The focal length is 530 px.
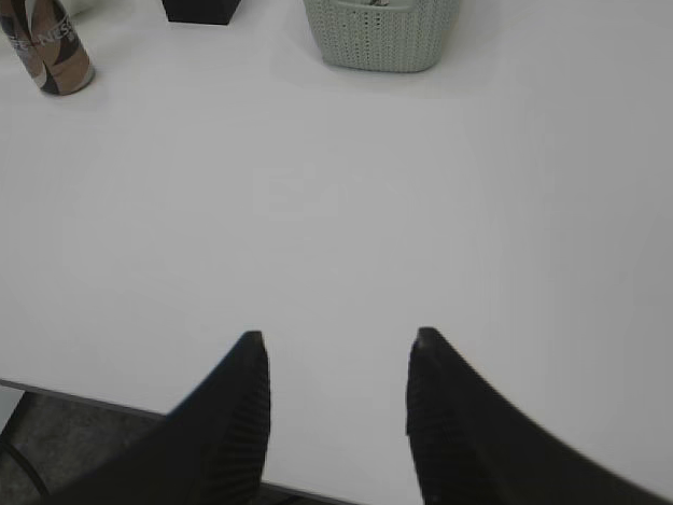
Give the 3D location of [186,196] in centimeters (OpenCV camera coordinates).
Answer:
(-12.7, -4.7, 44.7)

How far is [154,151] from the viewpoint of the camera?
0.480 metres

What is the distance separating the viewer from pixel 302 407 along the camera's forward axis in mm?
340

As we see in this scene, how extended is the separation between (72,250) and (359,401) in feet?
0.843

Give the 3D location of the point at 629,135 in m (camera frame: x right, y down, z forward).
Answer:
(0.252, -0.101, 0.454)

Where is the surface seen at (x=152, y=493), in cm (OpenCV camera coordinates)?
(-2.1, 2.8, 6.3)

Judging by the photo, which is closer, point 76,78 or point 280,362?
point 280,362

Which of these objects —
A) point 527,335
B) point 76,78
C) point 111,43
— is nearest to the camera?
point 527,335

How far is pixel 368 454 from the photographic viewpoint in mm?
321

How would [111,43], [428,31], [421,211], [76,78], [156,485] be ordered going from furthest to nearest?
[111,43] > [76,78] > [428,31] > [421,211] > [156,485]

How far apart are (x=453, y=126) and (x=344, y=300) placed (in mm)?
203

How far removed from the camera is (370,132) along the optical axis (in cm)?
47.7

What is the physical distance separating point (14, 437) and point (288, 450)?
3.379ft

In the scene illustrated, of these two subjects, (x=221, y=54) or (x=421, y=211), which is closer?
(x=421, y=211)

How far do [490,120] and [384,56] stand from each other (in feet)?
0.387

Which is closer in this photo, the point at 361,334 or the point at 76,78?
the point at 361,334

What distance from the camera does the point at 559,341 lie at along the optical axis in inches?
13.89

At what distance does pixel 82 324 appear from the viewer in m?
0.385

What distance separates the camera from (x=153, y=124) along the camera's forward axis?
501 millimetres

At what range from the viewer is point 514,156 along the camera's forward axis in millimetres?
449

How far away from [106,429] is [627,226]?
1.050 metres

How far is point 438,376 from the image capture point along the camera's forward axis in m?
0.096

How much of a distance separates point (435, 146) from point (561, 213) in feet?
0.391
